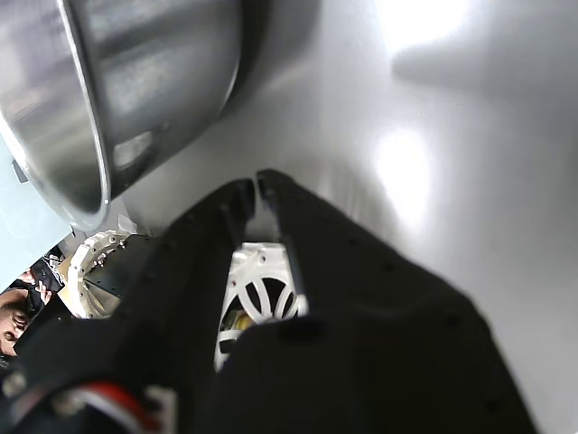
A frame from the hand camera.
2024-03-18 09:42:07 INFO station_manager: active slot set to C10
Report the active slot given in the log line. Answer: C10
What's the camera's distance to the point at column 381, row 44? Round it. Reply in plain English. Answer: The point at column 381, row 44 is at a depth of 15cm.
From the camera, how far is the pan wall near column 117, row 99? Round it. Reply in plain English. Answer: The camera's distance to the pan wall near column 117, row 99 comes out to 12cm.
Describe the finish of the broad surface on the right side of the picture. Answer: Smooth, with bright glare spots.
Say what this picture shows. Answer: A dark two-fingered gripper reaches over a shiny grey surface beside a metal container, with white mechanical parts and part of a person in the background.
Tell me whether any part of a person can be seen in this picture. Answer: Yes, at the lower left.
